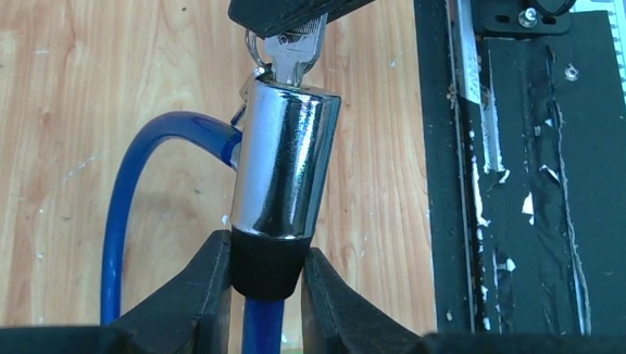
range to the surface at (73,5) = 32.9 centimeters.
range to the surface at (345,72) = 34.2 centimeters.
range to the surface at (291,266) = 12.6 centimeters.
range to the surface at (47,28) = 32.3 centimeters.
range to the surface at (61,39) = 32.2 centimeters.
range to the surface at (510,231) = 32.7 centimeters.
